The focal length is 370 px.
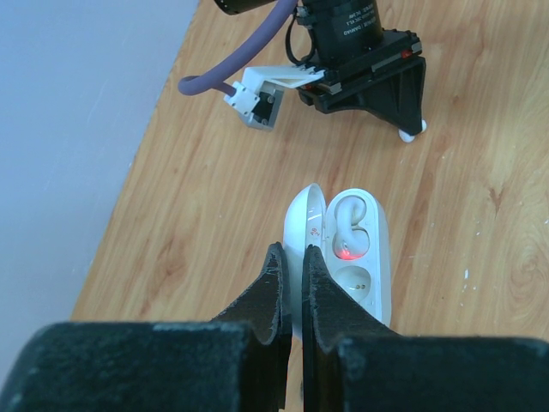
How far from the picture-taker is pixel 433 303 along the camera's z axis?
0.323 meters

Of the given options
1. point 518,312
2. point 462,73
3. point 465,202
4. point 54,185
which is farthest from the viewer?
point 54,185

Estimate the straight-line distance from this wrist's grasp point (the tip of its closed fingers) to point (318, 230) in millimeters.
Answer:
12

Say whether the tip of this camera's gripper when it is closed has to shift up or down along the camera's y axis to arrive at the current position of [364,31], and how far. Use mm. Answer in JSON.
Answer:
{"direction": "up", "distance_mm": 155}

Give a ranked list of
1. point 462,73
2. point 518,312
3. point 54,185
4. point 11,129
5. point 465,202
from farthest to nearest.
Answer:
point 54,185
point 11,129
point 462,73
point 465,202
point 518,312

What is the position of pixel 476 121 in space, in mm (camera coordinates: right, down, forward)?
(198, -83, 350)

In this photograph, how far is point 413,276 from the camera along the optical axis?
338mm

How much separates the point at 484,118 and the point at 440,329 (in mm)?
206

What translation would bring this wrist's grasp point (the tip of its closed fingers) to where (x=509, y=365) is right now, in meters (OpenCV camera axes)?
(0.011, -0.005, -0.118)

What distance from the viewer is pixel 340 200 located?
0.520 feet

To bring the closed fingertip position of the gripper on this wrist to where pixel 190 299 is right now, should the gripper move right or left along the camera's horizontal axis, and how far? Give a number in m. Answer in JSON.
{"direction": "left", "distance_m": 0.111}

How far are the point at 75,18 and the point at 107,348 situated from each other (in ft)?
1.868

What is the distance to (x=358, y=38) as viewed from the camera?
28.6cm

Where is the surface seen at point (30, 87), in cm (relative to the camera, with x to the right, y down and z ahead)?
(-29.1, -14.1, 46.3)

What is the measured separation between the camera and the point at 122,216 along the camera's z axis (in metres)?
0.563

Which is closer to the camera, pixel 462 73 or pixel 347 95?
pixel 347 95

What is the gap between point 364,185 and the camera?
389 mm

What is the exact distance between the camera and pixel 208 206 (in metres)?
0.487

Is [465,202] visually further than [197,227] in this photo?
No

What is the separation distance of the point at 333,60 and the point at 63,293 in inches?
19.15

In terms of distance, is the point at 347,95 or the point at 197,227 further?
the point at 197,227

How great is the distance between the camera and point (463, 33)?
38.3 cm

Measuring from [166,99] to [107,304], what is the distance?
1.037 feet

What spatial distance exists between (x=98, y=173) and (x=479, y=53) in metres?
0.511

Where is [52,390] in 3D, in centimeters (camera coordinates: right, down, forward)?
(-1.9, 1.6, 3.2)

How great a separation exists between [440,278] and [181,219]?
1.085 feet

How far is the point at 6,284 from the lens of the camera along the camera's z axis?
483 mm
